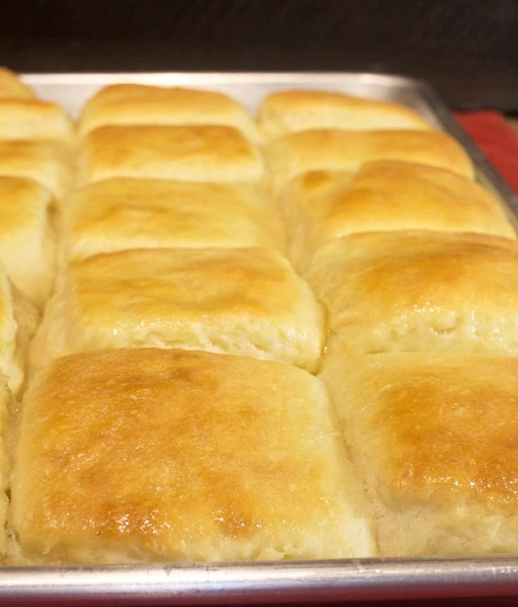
the square roll @ (183,463) depth (from camera) (cm) = 22.8
